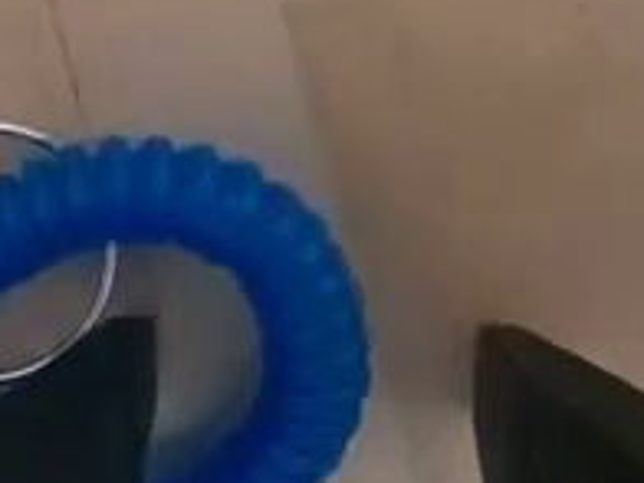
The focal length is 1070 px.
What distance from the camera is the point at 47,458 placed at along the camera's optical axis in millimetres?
73

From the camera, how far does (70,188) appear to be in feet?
0.305

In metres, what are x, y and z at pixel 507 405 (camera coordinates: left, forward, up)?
(-0.016, 0.098, -0.015)

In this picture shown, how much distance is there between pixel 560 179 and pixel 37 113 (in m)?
0.050

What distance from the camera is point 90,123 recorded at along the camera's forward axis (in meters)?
0.098

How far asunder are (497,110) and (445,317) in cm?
2.1

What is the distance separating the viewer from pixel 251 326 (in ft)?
0.344

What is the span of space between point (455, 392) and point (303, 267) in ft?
0.081

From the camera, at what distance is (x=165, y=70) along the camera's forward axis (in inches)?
3.82

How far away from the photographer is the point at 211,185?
9.4 cm

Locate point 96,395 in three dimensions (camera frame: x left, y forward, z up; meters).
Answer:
(0.018, 0.085, -0.012)

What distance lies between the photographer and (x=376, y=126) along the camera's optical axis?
0.332 feet

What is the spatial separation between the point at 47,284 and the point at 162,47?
0.025m

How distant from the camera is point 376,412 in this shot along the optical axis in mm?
110

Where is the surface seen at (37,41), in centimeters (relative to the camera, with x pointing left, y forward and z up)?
(2.6, 9.5, 1.8)

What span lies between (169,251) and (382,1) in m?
0.031

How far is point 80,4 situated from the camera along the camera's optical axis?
94 millimetres

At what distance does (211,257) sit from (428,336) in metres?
0.025
